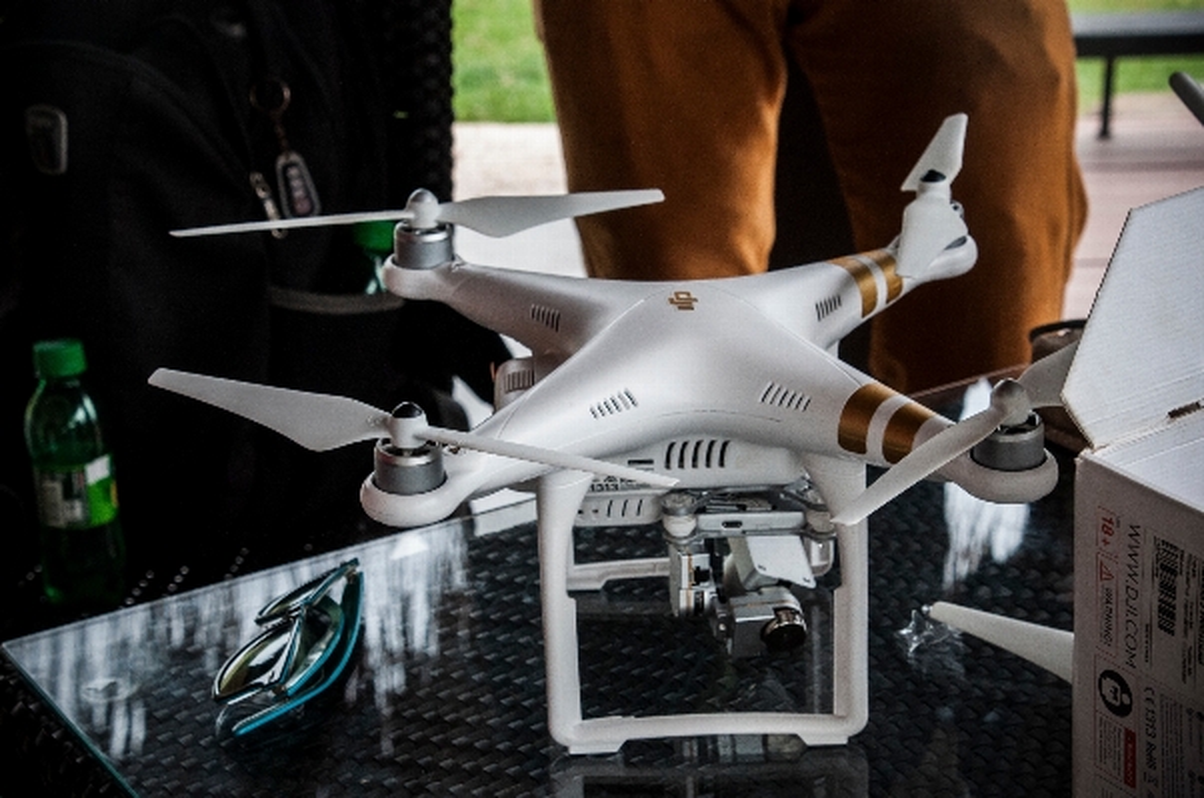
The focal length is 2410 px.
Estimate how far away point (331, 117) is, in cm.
181.0
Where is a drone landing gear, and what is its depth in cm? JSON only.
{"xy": [689, 725], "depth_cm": 121.6}
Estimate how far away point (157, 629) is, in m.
1.339
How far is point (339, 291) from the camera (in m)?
1.850
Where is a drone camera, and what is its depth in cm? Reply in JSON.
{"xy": [733, 567], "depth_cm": 126.6}
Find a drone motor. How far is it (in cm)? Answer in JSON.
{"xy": [407, 457], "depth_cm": 109.7}
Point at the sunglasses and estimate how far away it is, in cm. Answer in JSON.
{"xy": [293, 651], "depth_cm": 125.7}
